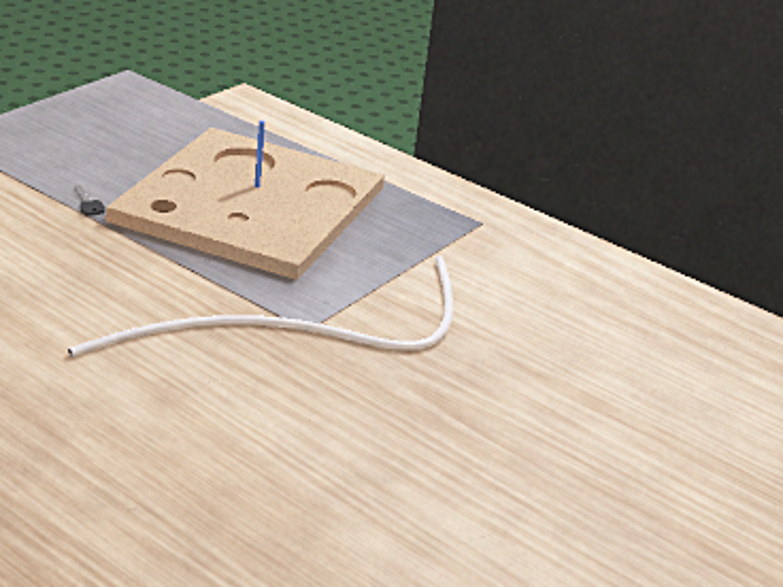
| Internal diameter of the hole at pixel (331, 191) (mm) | 42 |
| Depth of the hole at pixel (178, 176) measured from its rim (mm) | 3 |
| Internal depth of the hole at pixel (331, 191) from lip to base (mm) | 5 |
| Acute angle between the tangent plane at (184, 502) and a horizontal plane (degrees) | 0 |
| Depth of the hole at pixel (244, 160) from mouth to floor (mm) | 7 |
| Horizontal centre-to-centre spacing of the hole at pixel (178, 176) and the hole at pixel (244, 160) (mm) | 65 |
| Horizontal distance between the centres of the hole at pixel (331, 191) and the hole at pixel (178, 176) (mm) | 126 |
